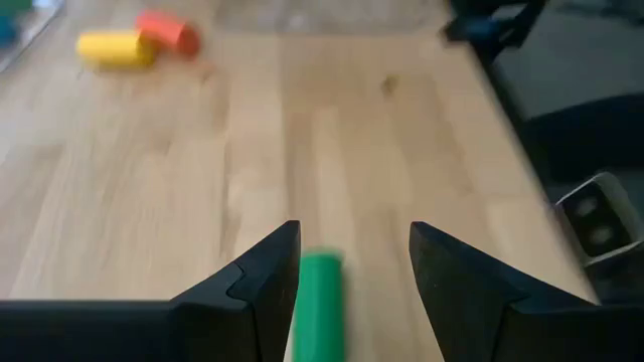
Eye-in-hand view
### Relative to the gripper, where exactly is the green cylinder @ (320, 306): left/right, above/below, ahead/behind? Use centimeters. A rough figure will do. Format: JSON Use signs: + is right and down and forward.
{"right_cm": -1, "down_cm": 7, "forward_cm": 5}

